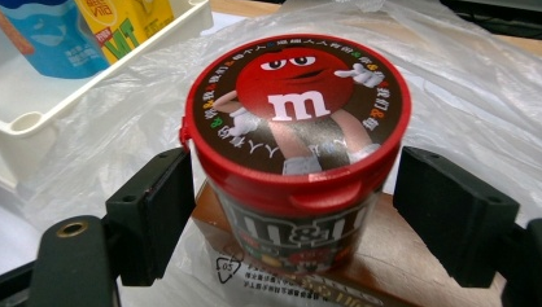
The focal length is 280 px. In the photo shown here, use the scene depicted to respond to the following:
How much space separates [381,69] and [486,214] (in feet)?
0.141

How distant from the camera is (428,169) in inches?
3.22

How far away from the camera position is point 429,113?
0.599ft

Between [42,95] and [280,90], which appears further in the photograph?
[42,95]

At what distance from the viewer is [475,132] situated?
159mm

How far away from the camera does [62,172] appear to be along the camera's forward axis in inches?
5.90

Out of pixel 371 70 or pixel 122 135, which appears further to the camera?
pixel 122 135

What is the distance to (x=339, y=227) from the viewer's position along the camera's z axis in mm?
77

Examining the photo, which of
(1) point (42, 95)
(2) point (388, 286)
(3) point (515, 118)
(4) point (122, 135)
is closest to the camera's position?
(2) point (388, 286)

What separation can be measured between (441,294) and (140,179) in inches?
4.70

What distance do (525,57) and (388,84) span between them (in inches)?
4.09

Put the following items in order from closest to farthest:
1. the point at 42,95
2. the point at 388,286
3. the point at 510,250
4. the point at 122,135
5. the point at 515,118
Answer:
the point at 510,250
the point at 388,286
the point at 515,118
the point at 122,135
the point at 42,95

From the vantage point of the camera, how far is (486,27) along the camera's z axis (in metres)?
1.523

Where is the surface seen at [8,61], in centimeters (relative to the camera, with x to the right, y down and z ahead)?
(-33.5, -11.7, 34.8)

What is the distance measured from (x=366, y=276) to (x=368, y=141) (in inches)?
3.14

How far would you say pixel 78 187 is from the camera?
15.6 centimetres

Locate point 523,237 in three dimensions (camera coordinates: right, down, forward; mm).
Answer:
(55, 19, 62)

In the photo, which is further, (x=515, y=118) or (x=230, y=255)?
(x=230, y=255)

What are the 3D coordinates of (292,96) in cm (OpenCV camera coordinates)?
(0.5, -1.4, 6.7)

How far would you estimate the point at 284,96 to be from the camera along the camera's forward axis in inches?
2.49

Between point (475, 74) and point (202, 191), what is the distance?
0.153 m

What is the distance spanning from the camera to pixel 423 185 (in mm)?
84

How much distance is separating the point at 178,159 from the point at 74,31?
0.292m
